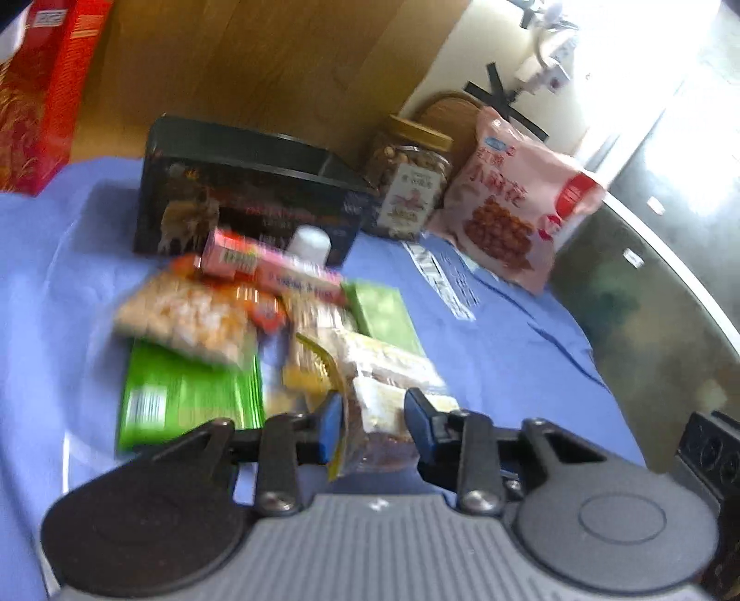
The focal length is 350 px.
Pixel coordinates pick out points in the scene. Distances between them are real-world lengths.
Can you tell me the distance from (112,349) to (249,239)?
0.136 meters

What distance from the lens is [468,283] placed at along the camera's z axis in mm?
425

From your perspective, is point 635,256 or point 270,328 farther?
point 635,256

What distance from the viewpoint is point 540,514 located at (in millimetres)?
53

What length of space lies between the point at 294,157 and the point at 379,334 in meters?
0.221

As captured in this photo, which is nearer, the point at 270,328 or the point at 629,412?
the point at 270,328

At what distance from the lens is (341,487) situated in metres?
0.168

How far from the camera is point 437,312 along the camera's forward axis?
0.338m

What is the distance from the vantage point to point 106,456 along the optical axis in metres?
0.112

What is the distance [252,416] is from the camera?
157 mm

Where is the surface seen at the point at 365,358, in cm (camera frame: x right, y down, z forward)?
(-0.6, 1.7, 14.9)

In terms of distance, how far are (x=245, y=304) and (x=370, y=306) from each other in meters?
0.092

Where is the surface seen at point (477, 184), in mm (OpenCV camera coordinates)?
(147, -199, 472)

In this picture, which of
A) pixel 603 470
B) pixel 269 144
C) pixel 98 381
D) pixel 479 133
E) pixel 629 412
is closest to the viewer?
pixel 603 470

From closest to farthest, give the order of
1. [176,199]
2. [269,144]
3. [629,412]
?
[176,199], [269,144], [629,412]

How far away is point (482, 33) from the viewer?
352 mm

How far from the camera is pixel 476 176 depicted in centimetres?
47.1

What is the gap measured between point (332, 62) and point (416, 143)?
0.150m

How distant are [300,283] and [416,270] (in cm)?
19.9

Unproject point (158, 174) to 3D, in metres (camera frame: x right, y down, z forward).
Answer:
(-0.149, -0.097, 0.184)

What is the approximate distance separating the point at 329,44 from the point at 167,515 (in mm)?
450

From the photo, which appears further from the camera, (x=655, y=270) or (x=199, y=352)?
(x=655, y=270)

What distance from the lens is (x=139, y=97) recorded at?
0.867 ft
